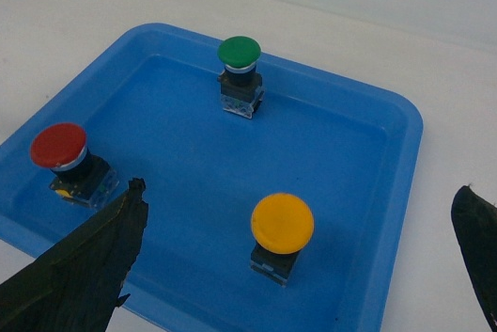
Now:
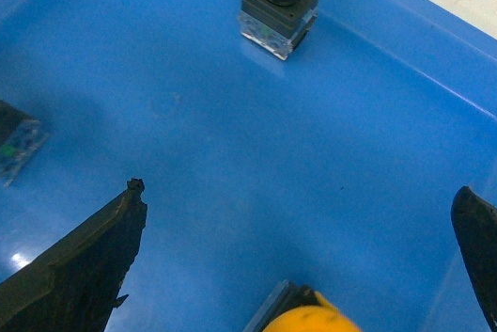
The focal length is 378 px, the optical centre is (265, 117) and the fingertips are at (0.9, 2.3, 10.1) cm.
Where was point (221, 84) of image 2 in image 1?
[216, 137]
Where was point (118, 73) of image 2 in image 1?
[156, 141]
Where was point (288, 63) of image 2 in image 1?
[254, 120]
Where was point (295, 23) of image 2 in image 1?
[251, 94]
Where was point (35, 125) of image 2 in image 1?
[114, 173]
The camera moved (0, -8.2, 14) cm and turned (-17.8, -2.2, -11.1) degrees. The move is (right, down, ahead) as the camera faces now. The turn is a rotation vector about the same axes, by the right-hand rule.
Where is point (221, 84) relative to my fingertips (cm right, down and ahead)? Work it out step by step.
Match in image 1: (216, 137)
Lens distortion: small
With the camera's turn undone = (216, 137) rotated by (17.8, 2.2, 11.1) degrees = (238, 9)
Shift in y = 9 - 84 = -75 px
Pixels from centre = 9 - 117 = -108 px
Depth = (focal length * move down - pixels from centre * move ahead) / shift = (378 * (-8.2) - (-108) * 14) / (-75) = (-3099.6 - (-1512)) / (-75) = -1587.6 / (-75) = 21.2 cm
Right of the camera = (x - centre x) * depth / focal length = (221 - 265) * 21.2 / 378 = -2.5 cm
Down from the camera = (y - centre y) * depth / focal length = (84 - 117) * 21.2 / 378 = -1.9 cm
Offset = (right, down, depth) - fingertips = (-2.5, -1.9, 21.2) - (0.9, 2.3, 10.1) = (-3.4, -4.2, 11.1) cm
Would the fingertips close on that exact spot? no
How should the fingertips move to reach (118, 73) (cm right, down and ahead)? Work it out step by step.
Match in image 1: (156, 141)
Lens distortion: small
With the camera's turn undone = (156, 141) rotated by (17.8, 2.2, 11.1) degrees = (177, 2)
Shift in y = 2 - 73 = -71 px
Pixels from centre = 2 - 117 = -115 px
Depth = (focal length * move down - pixels from centre * move ahead) / shift = (378 * (-8.2) - (-115) * 14) / (-71) = (-3099.6 - (-1610)) / (-71) = -1489.6 / (-71) = 21.0 cm
Right of the camera = (x - centre x) * depth / focal length = (118 - 265) * 21.0 / 378 = -8.2 cm
Down from the camera = (y - centre y) * depth / focal length = (73 - 117) * 21.0 / 378 = -2.4 cm
Offset = (right, down, depth) - fingertips = (-8.2, -2.4, 21.0) - (0.9, 2.3, 10.1) = (-9.1, -4.7, 10.9) cm
Would the fingertips close on that exact spot? no
